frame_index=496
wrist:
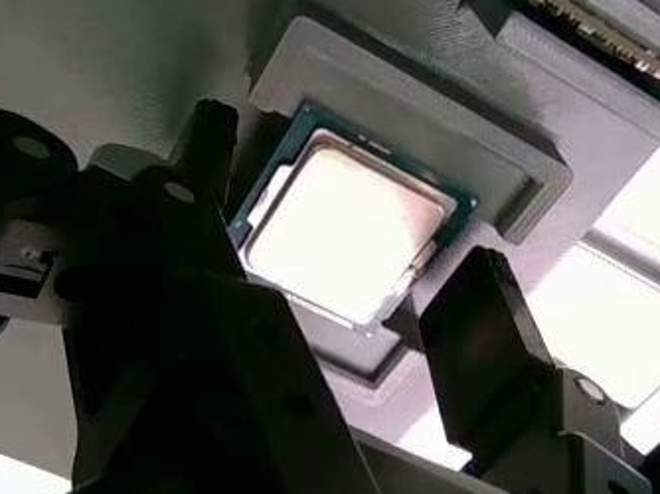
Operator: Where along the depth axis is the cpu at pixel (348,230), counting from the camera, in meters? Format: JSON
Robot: {"result_m": 0.145}
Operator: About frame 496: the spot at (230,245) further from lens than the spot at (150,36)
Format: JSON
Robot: {"result": false}
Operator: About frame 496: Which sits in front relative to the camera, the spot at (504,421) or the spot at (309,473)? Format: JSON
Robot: {"result": "spot at (309,473)"}
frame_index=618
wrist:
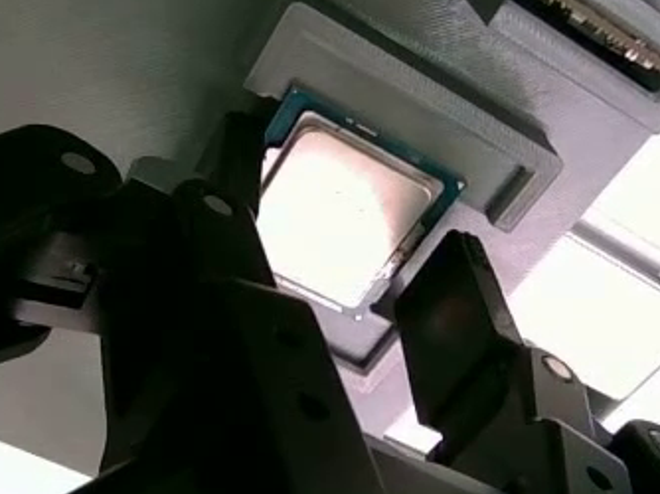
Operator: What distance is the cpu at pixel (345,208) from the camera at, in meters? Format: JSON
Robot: {"result_m": 0.147}
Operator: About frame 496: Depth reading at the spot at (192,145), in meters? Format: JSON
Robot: {"result_m": 0.129}
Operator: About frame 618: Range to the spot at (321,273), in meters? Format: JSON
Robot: {"result_m": 0.154}
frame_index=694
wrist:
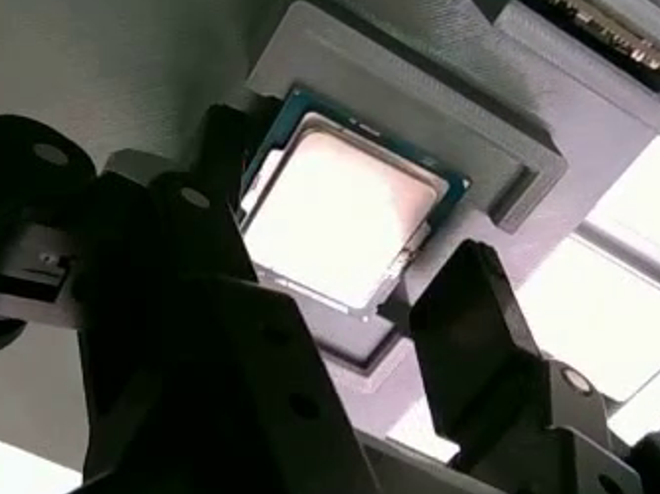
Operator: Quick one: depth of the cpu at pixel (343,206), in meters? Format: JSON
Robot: {"result_m": 0.145}
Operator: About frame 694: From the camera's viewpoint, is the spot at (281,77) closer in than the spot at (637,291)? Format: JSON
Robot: {"result": true}
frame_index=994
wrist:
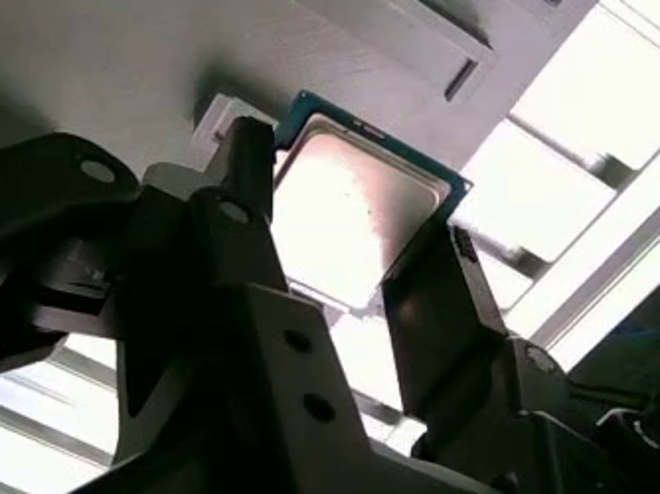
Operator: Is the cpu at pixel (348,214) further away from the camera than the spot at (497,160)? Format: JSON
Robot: {"result": false}
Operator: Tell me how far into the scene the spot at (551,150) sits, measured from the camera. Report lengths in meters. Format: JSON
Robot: {"result_m": 0.243}
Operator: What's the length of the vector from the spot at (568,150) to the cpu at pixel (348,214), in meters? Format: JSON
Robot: {"result_m": 0.122}
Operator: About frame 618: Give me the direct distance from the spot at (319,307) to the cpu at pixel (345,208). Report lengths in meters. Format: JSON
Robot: {"result_m": 0.026}
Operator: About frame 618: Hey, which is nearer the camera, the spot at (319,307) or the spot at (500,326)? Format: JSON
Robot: {"result": "spot at (500,326)"}
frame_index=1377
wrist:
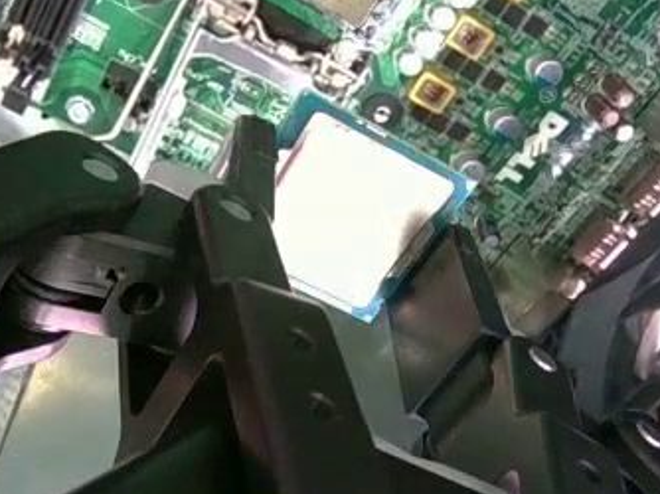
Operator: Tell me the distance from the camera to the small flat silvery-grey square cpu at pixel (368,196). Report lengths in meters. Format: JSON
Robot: {"result_m": 0.149}
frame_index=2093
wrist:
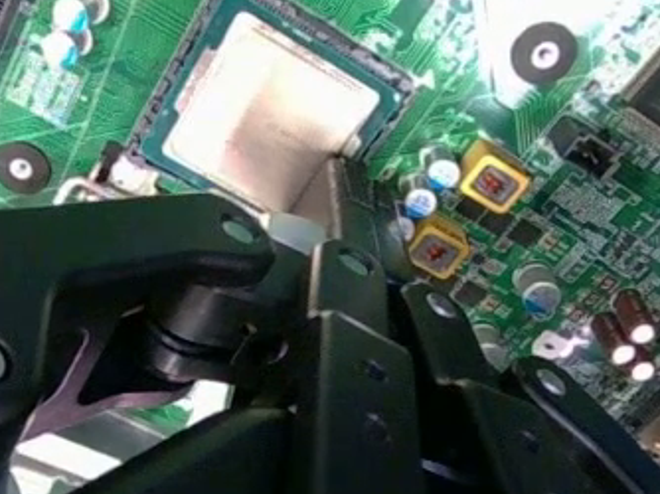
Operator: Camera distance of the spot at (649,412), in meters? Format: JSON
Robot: {"result_m": 0.193}
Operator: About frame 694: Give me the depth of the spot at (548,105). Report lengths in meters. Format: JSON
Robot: {"result_m": 0.149}
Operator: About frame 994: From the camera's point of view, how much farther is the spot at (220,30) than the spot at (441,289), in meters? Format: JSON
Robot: {"result_m": 0.069}
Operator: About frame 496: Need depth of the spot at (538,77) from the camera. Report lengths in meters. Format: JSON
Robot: {"result_m": 0.145}
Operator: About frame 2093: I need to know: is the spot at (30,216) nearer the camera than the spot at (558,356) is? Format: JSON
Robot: {"result": true}
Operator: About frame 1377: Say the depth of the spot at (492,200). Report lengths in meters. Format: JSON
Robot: {"result_m": 0.253}
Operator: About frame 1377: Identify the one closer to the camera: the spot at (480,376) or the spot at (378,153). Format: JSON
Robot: {"result": "spot at (480,376)"}
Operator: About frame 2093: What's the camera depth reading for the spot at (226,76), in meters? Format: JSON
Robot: {"result_m": 0.146}
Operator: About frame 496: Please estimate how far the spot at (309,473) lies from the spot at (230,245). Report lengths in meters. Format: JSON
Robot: {"result_m": 0.045}
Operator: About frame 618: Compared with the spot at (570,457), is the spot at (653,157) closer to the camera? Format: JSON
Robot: {"result": false}
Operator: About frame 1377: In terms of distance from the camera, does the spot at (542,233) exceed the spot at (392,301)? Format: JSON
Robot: {"result": true}
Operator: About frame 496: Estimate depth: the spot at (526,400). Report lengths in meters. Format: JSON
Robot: {"result_m": 0.124}
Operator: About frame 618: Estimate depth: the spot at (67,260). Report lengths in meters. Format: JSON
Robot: {"result_m": 0.105}
